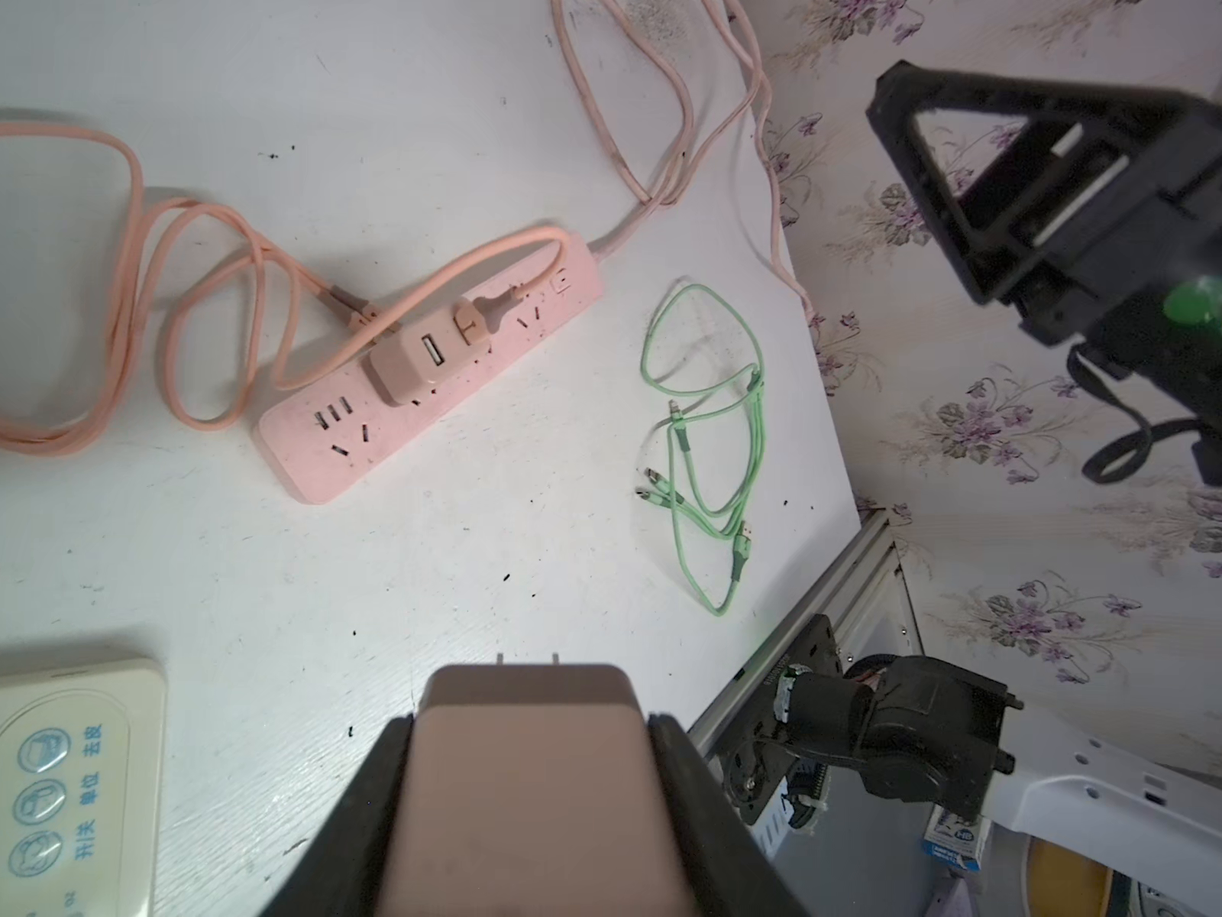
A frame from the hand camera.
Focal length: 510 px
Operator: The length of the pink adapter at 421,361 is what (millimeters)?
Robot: 53 mm
